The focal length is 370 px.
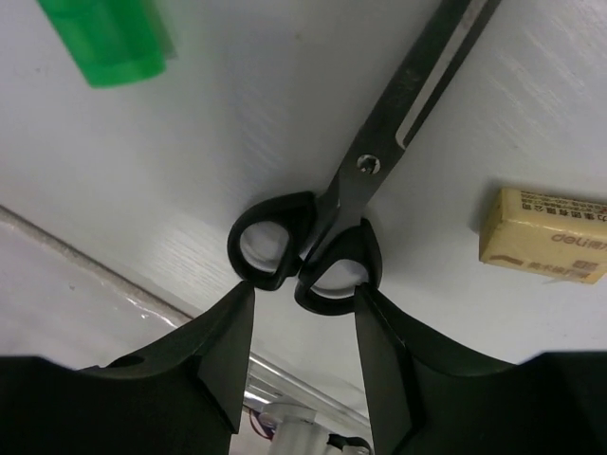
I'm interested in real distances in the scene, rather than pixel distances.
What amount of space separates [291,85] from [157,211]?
0.10m

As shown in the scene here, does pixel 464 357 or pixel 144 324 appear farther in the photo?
pixel 144 324

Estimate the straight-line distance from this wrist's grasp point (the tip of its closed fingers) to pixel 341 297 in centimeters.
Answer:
2.8

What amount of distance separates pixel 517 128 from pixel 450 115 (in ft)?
0.05

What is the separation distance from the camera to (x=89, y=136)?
5.61 inches

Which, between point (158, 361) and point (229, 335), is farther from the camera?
point (229, 335)

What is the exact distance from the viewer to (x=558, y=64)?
79 mm

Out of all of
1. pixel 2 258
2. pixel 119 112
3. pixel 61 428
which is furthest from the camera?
pixel 2 258

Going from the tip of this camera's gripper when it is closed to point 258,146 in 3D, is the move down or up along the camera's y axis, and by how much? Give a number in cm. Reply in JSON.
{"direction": "up", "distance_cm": 4.9}

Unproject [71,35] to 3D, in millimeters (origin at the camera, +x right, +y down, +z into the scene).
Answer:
(-60, -50, 93)

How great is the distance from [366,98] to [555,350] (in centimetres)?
13.8

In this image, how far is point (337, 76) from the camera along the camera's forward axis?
9.6 cm

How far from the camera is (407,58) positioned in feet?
0.28

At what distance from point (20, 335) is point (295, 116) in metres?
0.44

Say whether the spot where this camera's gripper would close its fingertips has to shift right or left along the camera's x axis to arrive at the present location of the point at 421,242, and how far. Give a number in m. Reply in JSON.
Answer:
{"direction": "right", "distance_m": 0.042}

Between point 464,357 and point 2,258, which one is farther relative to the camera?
point 2,258

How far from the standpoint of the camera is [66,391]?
0.04 m

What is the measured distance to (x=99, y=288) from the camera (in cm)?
24.5

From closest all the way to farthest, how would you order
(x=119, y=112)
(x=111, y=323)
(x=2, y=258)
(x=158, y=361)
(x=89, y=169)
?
(x=158, y=361), (x=119, y=112), (x=89, y=169), (x=2, y=258), (x=111, y=323)

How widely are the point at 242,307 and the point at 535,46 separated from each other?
0.336 ft

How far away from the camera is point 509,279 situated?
0.433 ft

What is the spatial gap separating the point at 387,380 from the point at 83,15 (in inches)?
4.47

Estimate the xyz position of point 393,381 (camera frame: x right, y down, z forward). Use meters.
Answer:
(0.019, 0.034, 0.084)

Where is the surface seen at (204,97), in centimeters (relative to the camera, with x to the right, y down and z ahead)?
(-3.2, -4.1, 11.3)

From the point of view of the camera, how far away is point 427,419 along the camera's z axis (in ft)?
0.20

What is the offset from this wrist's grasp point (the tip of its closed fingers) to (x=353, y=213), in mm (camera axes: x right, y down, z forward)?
(17, -28, -24)

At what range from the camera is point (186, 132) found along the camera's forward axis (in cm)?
12.6
